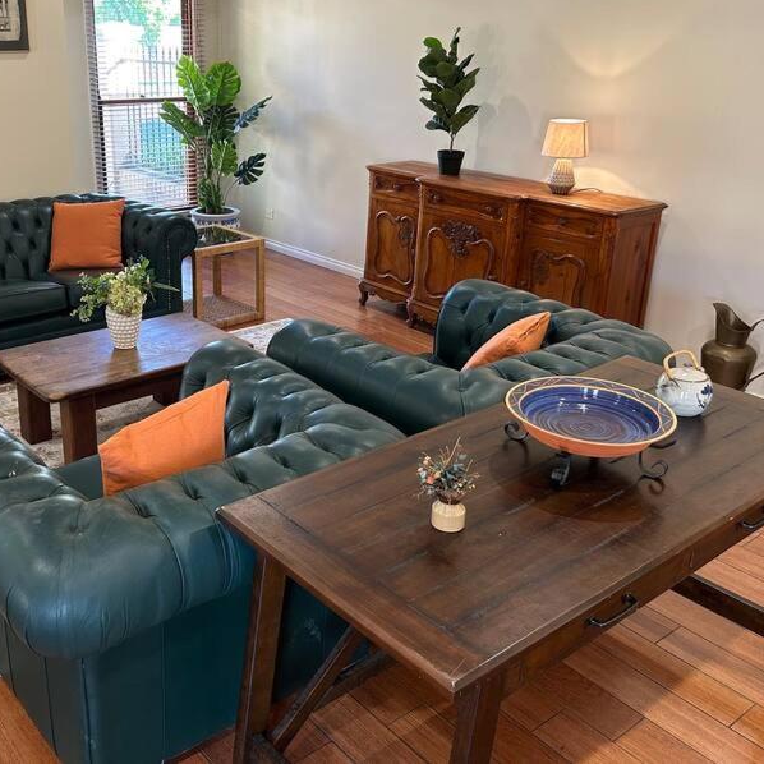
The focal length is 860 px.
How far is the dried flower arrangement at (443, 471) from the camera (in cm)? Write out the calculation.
Endpoints: (420, 487), (473, 463)
True span ≈ 12.4 cm
Span in pixels = sqrt((473 - 420)^2 + (487 - 463)^2) = 58 px
Distance from the camera = focal length * true span / span in pixels = 860 * 12.4 / 58 = 183.9 cm
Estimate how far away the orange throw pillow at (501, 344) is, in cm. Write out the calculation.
Endpoints: (462, 369), (550, 313)
True span ≈ 38.3 cm
Span in pixels = sqrt((550 - 462)^2 + (369 - 313)^2) = 104 px
Distance from the camera = focal length * true span / span in pixels = 860 * 38.3 / 104 = 316.7 cm
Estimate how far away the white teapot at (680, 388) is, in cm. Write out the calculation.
Endpoints: (684, 349), (684, 417)
True span ≈ 18.6 cm
Span in pixels = 417 - 349 = 68 px
Distance from the camera = focal length * true span / span in pixels = 860 * 18.6 / 68 = 235.2 cm
